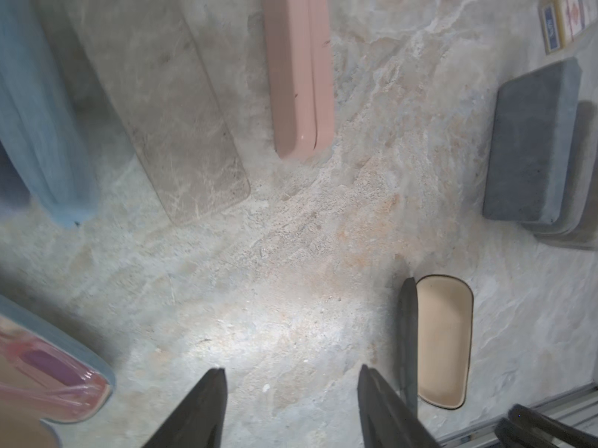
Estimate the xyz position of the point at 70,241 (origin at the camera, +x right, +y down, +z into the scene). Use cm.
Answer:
(-17.2, 1.2, 18.5)

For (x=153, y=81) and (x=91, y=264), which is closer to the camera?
(x=153, y=81)

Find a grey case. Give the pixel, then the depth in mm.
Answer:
(177, 128), 175 mm

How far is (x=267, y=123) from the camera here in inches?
9.03

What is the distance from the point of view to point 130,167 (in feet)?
0.639

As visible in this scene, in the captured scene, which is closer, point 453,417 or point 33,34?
point 33,34

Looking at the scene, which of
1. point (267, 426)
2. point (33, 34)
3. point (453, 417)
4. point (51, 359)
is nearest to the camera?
point (33, 34)

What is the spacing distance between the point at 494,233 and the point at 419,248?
135 millimetres

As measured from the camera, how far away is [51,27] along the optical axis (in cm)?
17.1

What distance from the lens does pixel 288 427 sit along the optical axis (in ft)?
0.870

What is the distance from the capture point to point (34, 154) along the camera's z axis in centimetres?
13.1

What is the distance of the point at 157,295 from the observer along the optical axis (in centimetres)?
20.9

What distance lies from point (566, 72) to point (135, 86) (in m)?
0.393

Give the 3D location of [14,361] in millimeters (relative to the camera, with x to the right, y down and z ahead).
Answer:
(-203, 92, 171)

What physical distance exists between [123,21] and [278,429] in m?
0.352

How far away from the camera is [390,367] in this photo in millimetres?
309

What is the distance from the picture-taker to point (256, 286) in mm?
240

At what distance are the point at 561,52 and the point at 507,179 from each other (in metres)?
0.212
